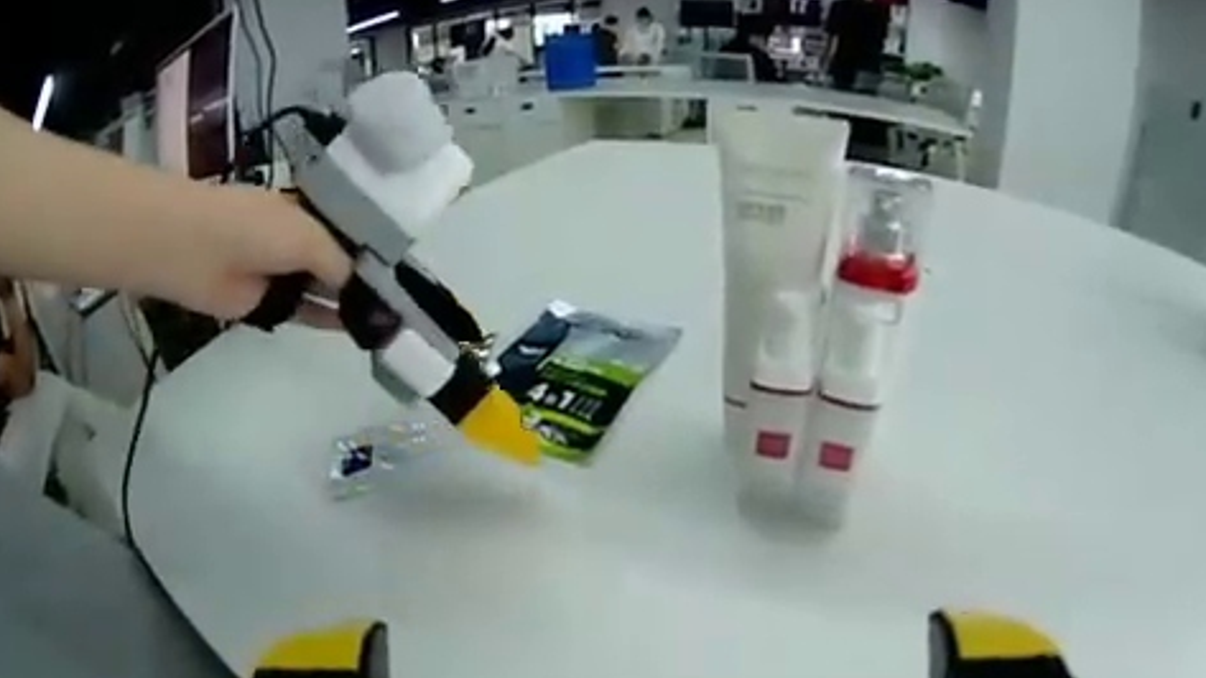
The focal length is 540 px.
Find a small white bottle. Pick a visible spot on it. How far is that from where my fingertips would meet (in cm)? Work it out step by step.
Where the fingertips would meet: at (702, 604), depth ≈ 12.8 cm
Small white bottle: at (784, 358), depth ≈ 21.3 cm
Forward = object depth − fingertip depth = 21.3 − 12.8 = 8.5 cm
Right of the fingertips ≈ 4.0 cm
Down from the fingertips ≈ -6.7 cm
Total distance = √(forward² + right² + down²) = √(8.5² + 4.0² + (-6.7)²) = 11.5 cm
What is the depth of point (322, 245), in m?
0.20
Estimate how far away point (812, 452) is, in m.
0.23
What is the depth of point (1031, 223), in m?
0.74
